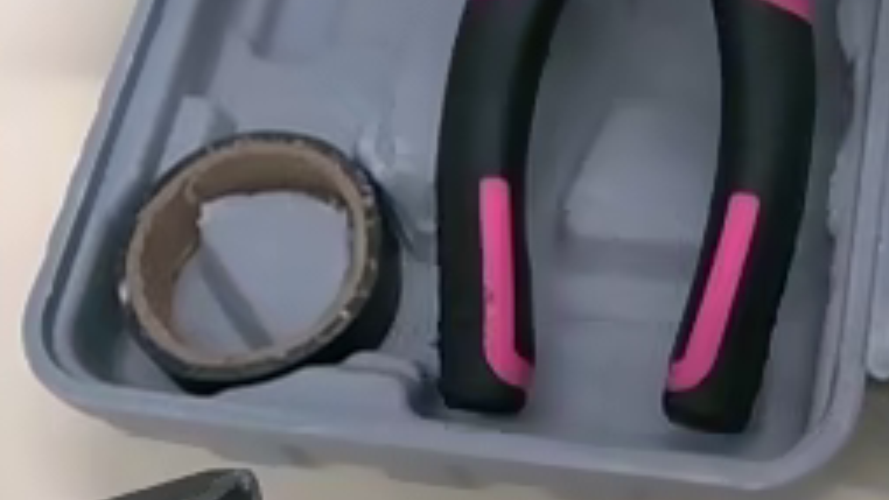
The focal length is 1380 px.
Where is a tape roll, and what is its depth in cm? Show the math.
Location: (257, 166)
Endpoints: (123, 293), (390, 220)
Apparent size = √((390 - 123)² + (293 - 220)²) = 277 px
True size ≈ 4.0 cm
Depth = focal length · true size / apparent size = 1380 · 4.0 / 277 = 19.9 cm
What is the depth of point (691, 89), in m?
0.220
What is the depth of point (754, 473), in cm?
17.4
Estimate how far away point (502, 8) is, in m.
0.189
